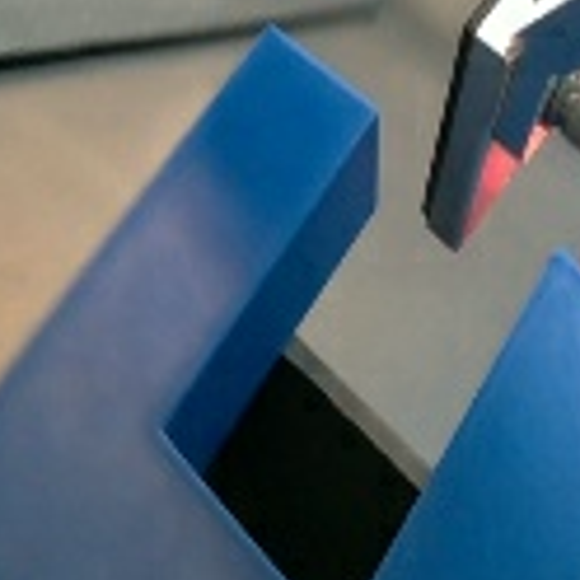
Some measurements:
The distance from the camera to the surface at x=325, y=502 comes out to 0.169 metres.
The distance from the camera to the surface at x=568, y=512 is 0.121 metres.
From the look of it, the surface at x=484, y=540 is 0.121 metres from the camera.
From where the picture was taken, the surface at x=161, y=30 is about 0.377 metres away.
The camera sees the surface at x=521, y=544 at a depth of 0.120 metres.
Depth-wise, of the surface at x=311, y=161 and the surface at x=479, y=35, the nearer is the surface at x=479, y=35.
